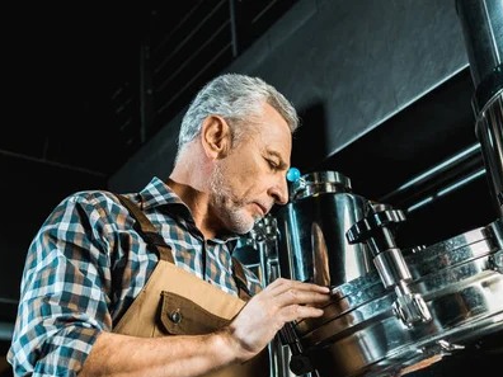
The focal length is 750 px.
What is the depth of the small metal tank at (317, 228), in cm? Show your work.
Edge pixels: (327, 170), (327, 286)
Physical span ≈ 26.2 cm
Span in pixels = 286 − 170 = 116 px
Distance from the camera = focal length × physical span / span in pixels = 750 × 26.2 / 116 = 169.4 cm
